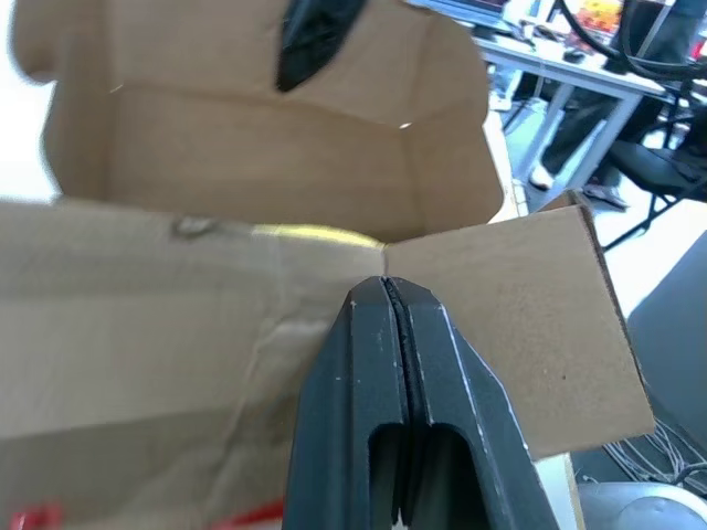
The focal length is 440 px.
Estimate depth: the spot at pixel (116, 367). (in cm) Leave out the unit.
8.2
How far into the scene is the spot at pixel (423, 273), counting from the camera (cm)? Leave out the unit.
10.9
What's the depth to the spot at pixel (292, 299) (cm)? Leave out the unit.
9.4
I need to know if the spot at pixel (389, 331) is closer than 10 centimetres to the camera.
yes
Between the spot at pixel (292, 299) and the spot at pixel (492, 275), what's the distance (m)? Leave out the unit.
0.049
